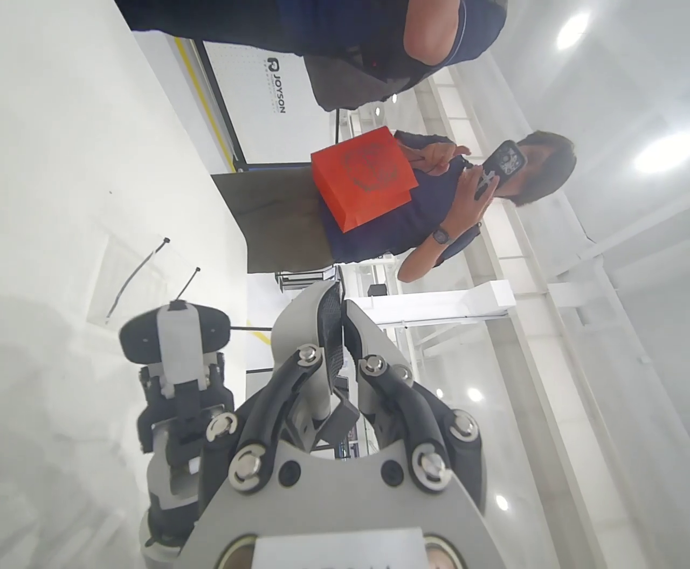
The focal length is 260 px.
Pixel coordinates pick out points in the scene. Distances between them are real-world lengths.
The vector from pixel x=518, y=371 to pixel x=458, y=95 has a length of 364 cm.
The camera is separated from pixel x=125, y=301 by 27 cm.
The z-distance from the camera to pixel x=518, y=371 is 272 cm.
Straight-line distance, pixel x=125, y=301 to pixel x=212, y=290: 24 cm.
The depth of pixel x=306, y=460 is 6 cm.
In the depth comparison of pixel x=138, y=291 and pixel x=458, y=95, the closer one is pixel x=138, y=291.
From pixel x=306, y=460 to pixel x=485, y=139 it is 406 cm.
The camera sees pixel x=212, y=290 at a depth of 51 cm.
